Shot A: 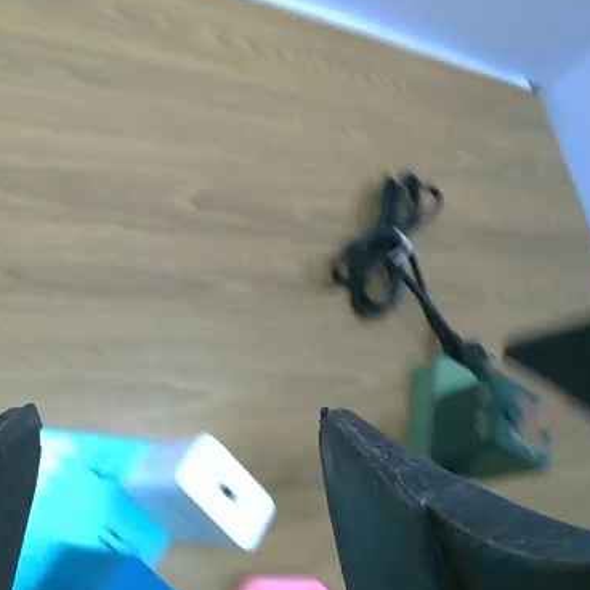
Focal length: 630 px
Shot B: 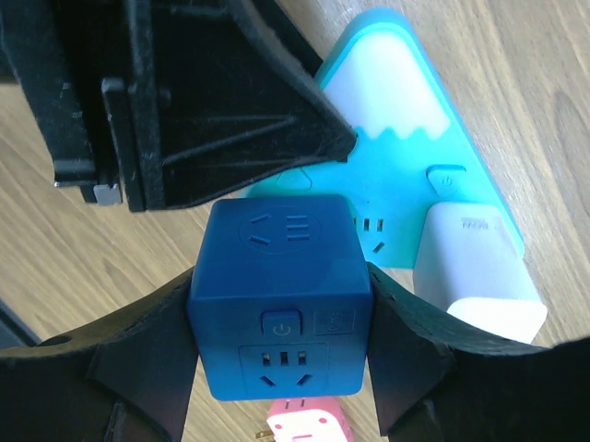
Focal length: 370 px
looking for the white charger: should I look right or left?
right
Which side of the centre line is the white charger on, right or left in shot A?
left
